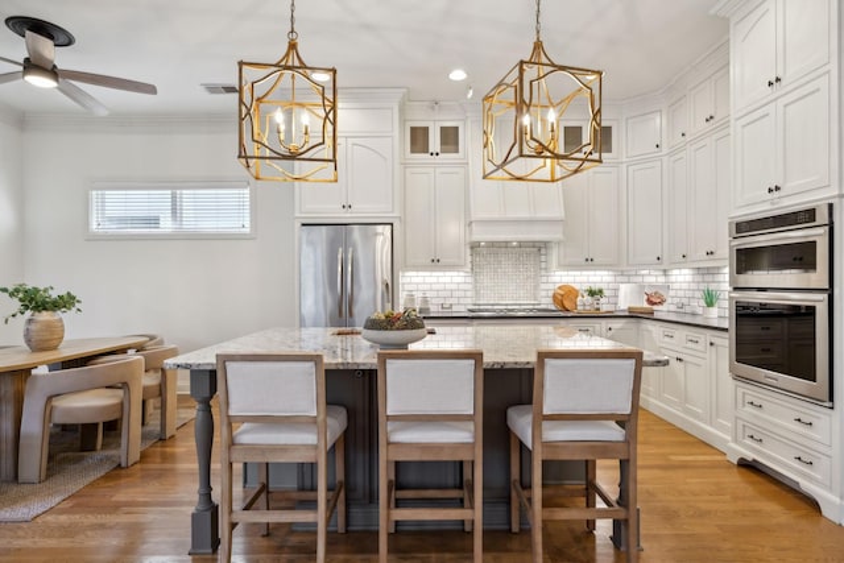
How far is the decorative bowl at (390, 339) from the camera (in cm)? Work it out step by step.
Opposite edges: (361, 336), (428, 335)
Actual span: about 32.5 cm
Span in the image = sqrt((428 - 361)^2 + (336 - 335)^2) = 67 px
Focal length: about 480 px
Distance from the camera = focal length * actual span / span in the image = 480 * 32.5 / 67 = 232.8 cm
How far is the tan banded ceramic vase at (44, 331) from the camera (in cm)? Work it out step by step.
Opposite edges: (23, 331), (64, 331)
Actual span: about 30.1 cm
Span in the image = 64 - 23 = 41 px
Distance from the camera = focal length * actual span / span in the image = 480 * 30.1 / 41 = 352.4 cm
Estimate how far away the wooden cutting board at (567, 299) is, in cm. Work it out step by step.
Opposite edges: (551, 297), (579, 297)
Actual span: about 29.4 cm
Span in the image = 579 - 551 = 28 px
Distance from the camera = focal length * actual span / span in the image = 480 * 29.4 / 28 = 504.0 cm
